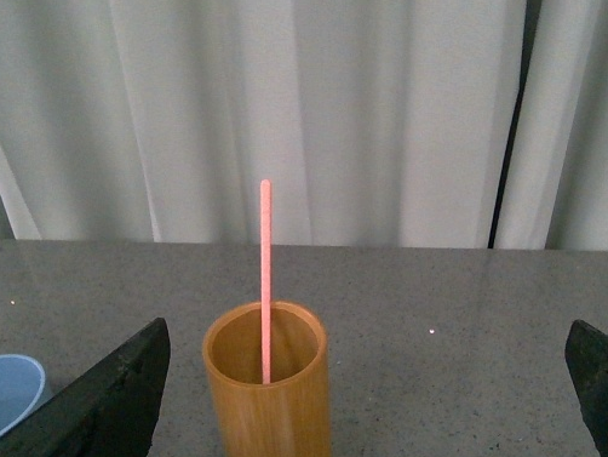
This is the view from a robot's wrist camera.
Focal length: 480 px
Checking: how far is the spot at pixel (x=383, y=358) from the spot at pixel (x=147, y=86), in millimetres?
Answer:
About 396 millimetres.
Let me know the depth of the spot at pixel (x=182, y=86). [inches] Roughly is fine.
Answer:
About 22 inches.
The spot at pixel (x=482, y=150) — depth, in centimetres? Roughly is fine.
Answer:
About 56 centimetres.
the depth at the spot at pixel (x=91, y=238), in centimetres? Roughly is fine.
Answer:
About 71 centimetres.
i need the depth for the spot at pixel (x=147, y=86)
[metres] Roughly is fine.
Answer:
About 0.55 metres.
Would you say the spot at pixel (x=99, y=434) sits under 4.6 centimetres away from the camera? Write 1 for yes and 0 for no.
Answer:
0
